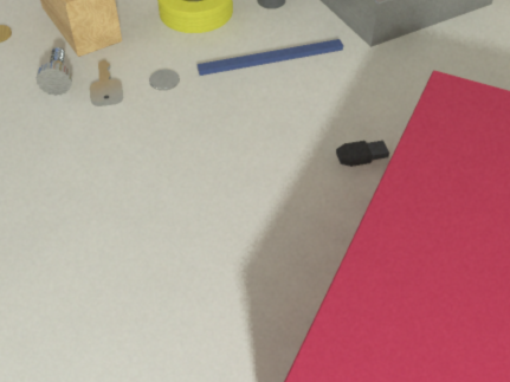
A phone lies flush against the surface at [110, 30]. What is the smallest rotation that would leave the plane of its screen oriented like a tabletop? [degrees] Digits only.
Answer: 90
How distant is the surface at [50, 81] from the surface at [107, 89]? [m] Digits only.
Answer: 0.039
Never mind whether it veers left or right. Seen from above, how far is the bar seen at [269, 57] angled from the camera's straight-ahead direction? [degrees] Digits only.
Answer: 74
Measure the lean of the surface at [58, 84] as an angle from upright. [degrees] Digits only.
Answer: 0
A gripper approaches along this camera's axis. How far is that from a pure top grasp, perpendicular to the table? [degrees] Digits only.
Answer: 41
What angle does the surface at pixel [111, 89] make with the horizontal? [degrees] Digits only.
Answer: 1
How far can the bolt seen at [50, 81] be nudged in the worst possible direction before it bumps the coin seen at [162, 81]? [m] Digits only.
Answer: 0.054
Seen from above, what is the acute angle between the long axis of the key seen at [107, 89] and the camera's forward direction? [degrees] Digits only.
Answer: 11
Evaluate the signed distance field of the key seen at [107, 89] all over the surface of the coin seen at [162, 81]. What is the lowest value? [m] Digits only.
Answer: 0.020
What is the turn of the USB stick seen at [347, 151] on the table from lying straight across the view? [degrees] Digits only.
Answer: 13
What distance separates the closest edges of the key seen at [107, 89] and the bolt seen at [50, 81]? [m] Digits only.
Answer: 0.013
